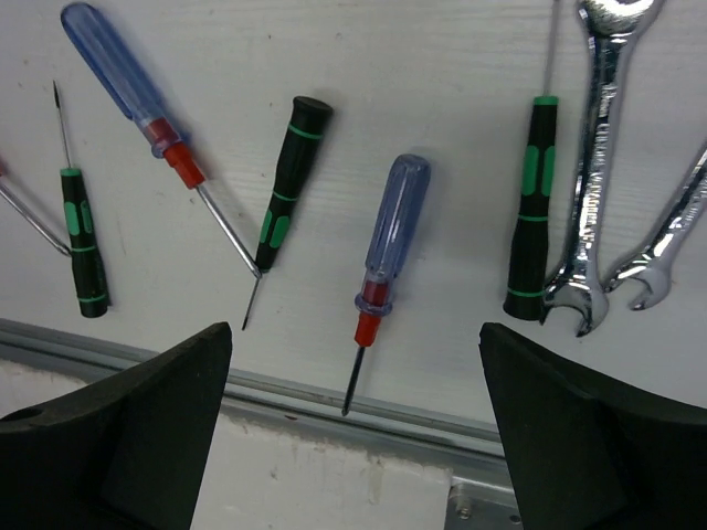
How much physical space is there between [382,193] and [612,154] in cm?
10.1

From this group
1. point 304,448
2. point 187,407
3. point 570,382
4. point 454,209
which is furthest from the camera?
point 304,448

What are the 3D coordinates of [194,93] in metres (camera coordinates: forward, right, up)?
(0.223, -0.085, 0.090)

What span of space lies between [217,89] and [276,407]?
0.199m

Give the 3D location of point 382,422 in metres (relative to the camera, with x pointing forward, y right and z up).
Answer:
(0.270, 0.015, -0.096)

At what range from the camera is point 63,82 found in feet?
0.797

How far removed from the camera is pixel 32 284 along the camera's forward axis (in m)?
0.317

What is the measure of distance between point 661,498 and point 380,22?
0.620 feet

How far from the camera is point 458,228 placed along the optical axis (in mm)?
209

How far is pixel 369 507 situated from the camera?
28.9 cm

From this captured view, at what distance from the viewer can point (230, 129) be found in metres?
0.224

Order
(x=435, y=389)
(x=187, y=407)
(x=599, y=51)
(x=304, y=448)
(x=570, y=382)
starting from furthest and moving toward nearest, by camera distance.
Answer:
(x=304, y=448)
(x=435, y=389)
(x=599, y=51)
(x=187, y=407)
(x=570, y=382)

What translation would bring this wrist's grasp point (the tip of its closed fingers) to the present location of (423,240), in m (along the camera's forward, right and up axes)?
(0.068, 0.034, 0.037)

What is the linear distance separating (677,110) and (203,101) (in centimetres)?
21.3

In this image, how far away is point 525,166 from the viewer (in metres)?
0.183

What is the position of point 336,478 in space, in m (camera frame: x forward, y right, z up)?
(0.290, -0.015, -0.141)

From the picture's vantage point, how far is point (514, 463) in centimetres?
11.8

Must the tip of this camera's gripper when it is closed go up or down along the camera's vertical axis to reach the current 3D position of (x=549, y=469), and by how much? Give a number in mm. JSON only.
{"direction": "down", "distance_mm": 22}

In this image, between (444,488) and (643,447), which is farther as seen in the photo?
(444,488)

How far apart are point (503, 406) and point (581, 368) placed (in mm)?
32

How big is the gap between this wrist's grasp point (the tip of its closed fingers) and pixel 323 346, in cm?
11.5

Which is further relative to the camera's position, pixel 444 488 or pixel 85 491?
pixel 444 488

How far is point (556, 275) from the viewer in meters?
0.203

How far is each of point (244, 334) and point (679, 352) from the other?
0.770ft

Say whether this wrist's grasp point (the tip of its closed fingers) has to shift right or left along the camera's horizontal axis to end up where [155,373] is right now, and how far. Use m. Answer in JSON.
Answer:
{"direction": "left", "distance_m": 0.045}

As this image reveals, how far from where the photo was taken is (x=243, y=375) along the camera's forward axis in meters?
0.289

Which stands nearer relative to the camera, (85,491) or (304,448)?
(85,491)
